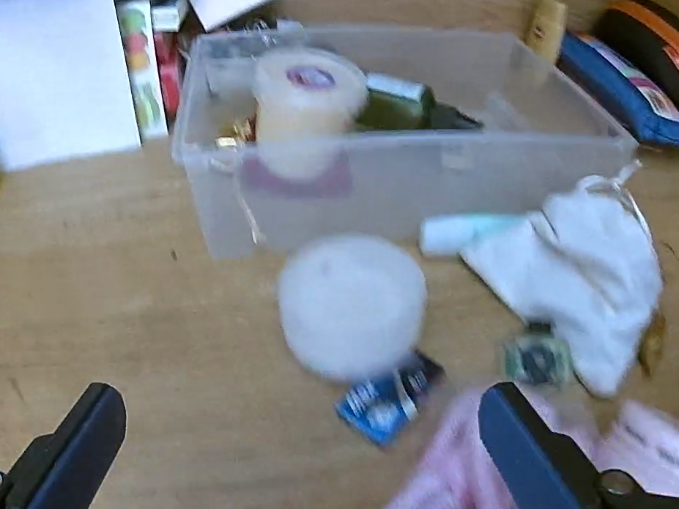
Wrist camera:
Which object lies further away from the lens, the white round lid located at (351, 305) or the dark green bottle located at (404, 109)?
The dark green bottle
